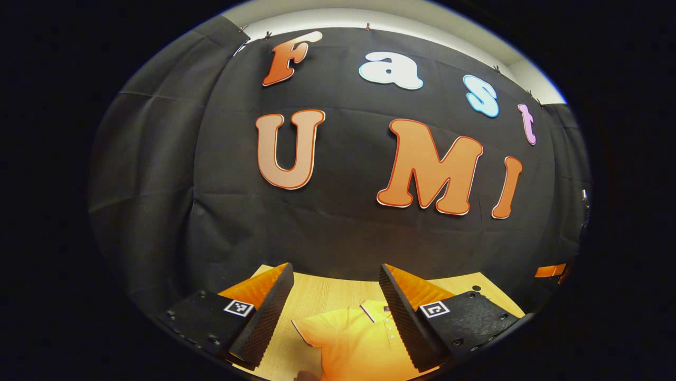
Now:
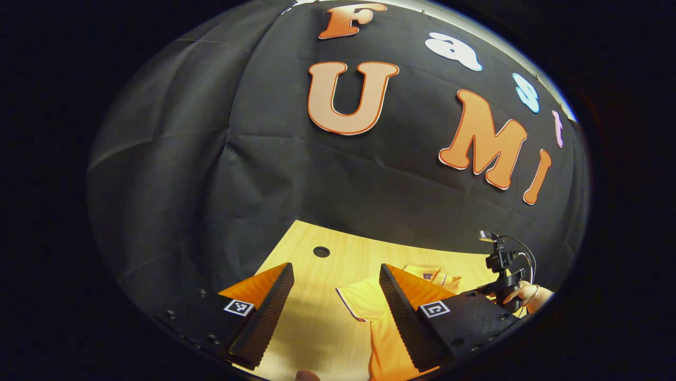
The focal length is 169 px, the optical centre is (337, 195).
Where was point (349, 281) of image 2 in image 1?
[305, 315]
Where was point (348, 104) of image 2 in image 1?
[288, 158]
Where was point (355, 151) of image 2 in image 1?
[300, 204]
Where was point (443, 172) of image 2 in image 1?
[386, 212]
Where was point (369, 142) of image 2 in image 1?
[310, 194]
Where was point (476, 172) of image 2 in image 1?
[423, 206]
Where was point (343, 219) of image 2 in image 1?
[301, 263]
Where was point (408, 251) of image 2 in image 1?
[369, 286]
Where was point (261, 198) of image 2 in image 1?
[230, 246]
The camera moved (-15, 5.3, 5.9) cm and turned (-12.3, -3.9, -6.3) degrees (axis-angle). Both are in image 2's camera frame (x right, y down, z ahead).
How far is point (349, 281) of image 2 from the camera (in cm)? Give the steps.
In image 1: (305, 315)
Lens distortion: too large to triangulate
Depth by eye: about 42.1 cm
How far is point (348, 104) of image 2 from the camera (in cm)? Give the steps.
In image 1: (288, 158)
Lens distortion: too large to triangulate
Depth by eye: about 46.7 cm
